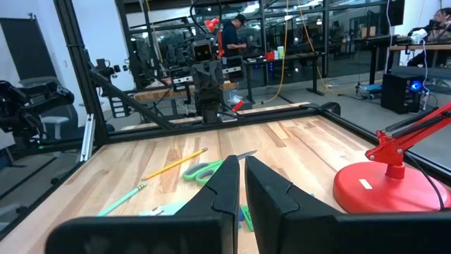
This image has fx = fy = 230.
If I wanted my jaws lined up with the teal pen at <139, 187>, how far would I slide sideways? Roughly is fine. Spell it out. left eighteen centimetres
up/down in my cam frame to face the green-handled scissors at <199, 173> down
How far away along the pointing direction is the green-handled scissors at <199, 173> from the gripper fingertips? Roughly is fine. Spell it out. thirty-two centimetres
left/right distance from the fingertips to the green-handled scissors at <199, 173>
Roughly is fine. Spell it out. left six centimetres
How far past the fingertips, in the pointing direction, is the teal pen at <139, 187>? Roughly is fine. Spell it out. thirty centimetres
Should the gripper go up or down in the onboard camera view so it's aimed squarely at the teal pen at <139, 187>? down
